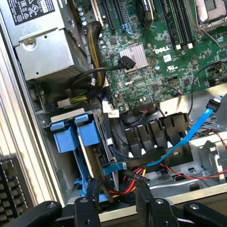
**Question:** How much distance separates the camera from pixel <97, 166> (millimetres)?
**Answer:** 242mm

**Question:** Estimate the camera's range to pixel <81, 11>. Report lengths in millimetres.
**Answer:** 345mm

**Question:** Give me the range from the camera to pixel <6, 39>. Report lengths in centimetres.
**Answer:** 21.0cm

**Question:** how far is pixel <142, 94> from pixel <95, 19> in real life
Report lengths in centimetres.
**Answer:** 16.8cm

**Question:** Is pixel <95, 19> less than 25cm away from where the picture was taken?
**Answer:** No

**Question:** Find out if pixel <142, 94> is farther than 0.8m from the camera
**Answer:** No

